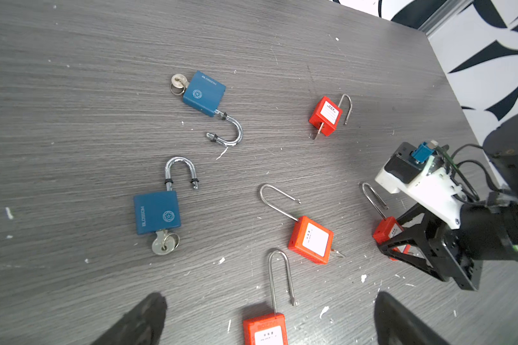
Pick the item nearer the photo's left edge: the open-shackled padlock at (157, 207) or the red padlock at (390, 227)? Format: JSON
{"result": "the open-shackled padlock"}

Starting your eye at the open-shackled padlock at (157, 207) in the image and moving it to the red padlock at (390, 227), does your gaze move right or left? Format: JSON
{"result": "right"}

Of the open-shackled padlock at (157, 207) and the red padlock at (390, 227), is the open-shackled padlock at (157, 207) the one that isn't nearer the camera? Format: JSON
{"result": "no"}

